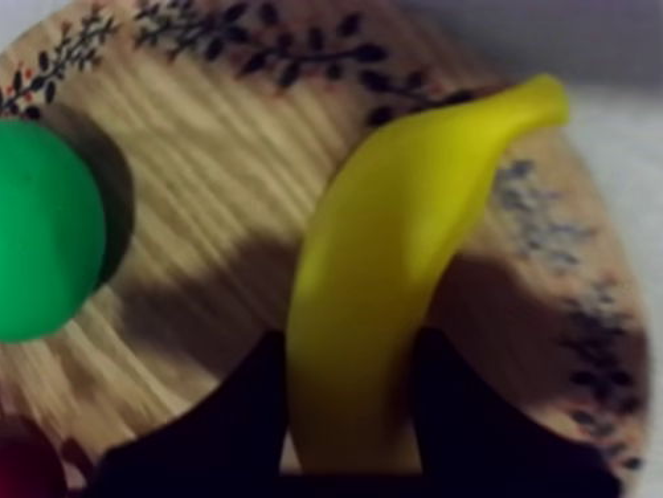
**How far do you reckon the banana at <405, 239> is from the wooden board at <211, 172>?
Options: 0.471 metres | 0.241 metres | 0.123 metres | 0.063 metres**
0.063 metres

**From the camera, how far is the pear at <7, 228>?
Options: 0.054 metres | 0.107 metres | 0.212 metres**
0.107 metres

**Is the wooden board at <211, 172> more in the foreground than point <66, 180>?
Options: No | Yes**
No

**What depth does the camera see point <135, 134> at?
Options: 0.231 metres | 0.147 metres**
0.147 metres

